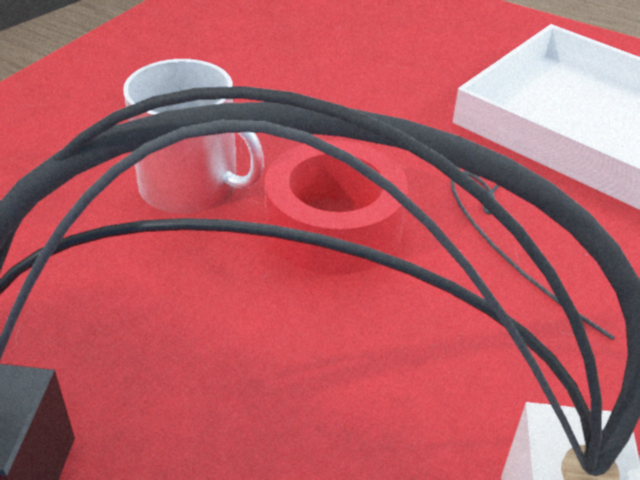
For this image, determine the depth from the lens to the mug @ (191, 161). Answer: 650 millimetres
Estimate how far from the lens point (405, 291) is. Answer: 625 millimetres
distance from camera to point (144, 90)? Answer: 680 millimetres
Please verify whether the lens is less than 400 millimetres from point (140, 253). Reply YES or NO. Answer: NO
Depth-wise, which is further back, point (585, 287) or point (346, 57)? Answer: Point (346, 57)
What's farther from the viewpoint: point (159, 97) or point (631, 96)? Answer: Point (631, 96)
